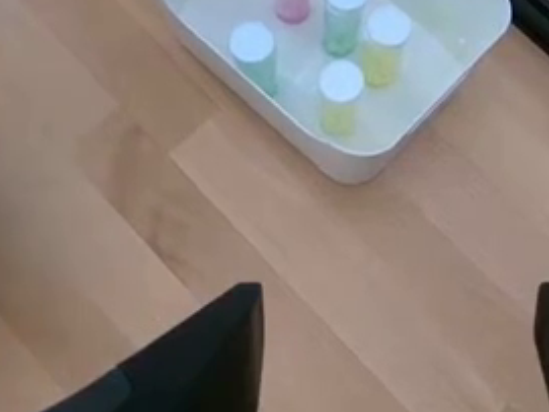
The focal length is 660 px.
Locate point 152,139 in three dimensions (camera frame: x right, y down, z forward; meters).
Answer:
(-0.079, -0.044, 0.442)

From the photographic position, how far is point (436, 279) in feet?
1.343

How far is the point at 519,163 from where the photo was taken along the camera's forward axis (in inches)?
16.92

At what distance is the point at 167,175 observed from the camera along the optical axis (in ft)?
1.425

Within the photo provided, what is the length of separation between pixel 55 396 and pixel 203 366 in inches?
13.79

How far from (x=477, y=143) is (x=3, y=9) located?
0.341 m

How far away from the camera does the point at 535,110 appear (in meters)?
0.440

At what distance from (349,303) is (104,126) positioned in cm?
19.9

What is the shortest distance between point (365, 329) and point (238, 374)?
317 mm

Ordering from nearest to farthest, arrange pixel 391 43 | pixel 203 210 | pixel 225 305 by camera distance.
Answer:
pixel 225 305, pixel 391 43, pixel 203 210

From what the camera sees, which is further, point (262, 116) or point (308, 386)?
point (262, 116)

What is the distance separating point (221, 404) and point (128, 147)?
36.9 centimetres

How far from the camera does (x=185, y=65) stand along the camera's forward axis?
1.500ft

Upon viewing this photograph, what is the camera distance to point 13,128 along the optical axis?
44.6 cm

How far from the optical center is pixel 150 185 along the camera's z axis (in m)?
0.433

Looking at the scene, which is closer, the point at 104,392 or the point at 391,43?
the point at 104,392

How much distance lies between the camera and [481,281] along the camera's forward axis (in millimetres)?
408

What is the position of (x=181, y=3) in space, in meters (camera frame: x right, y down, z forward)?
(-0.063, -0.140, 0.459)

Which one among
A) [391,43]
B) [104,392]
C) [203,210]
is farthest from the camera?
[203,210]

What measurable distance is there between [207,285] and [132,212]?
2.69 inches

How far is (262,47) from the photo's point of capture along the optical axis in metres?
0.386

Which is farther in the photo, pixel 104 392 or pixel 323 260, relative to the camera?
pixel 323 260

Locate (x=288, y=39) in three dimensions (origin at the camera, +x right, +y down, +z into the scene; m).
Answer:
(0.011, -0.116, 0.457)
